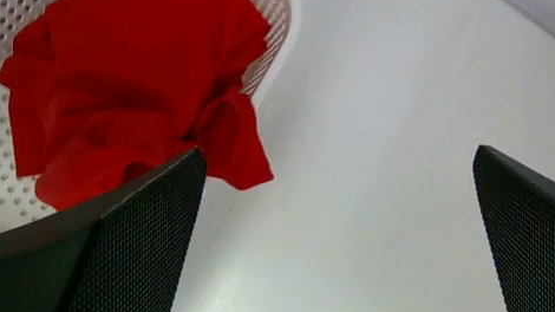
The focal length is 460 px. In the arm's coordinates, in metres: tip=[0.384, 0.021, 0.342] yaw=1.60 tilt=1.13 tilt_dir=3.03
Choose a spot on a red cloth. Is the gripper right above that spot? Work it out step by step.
Red cloth: pixel (122, 79)
Spot straight below the gripper: (247, 194)
Gap right in the picture ≈ -0.114 m
Gap up in the picture ≈ 0.090 m
Picture right, in the arm's axes = (cos(yaw), sin(yaw)) = (cos(1.60), sin(1.60)) = (-0.029, 1.000)
Picture up, in the arm's axes = (-sin(yaw), cos(yaw)) = (-1.000, -0.029)
Move = gap right × picture right + gap up × picture up = -0.114 × (-0.029, 1.000) + 0.090 × (-1.000, -0.029) = (-0.087, -0.117) m
Goal = tip + move = (0.384, 0.021) + (-0.087, -0.117) = (0.297, -0.096) m
Length of the move = √((-0.087)² + (-0.117)²) = 0.146 m
Lined up (within 0.02 m)? 0.146 ≥ 0.02, so no
